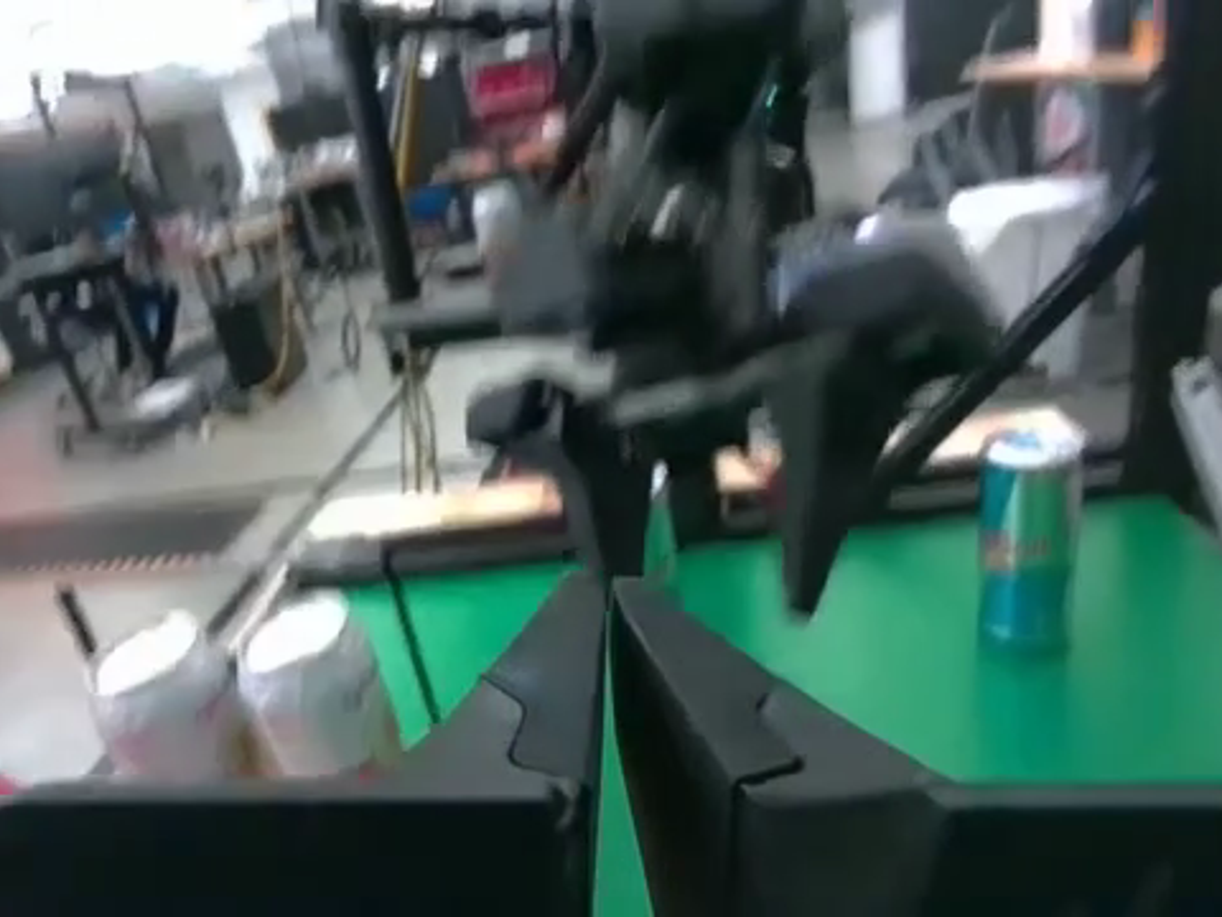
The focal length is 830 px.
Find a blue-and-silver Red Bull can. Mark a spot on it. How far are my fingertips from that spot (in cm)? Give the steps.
Where the fingertips would meet: pixel (605, 610), depth ~ 11.0 cm
Blue-and-silver Red Bull can: pixel (1034, 454), depth ~ 46.4 cm
Forward = object depth - fingertip depth = 46.4 - 11.0 = 35.4 cm
Right of the fingertips ~ 27.7 cm
Down from the fingertips ~ -2.5 cm
Straight-line distance = sqrt(forward**2 + right**2 + down**2) = sqrt(35.4**2 + 27.7**2 + (-2.5)**2) = 45.0 cm
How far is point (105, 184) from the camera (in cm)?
385.9
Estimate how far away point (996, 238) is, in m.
2.608
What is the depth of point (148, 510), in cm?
320.3
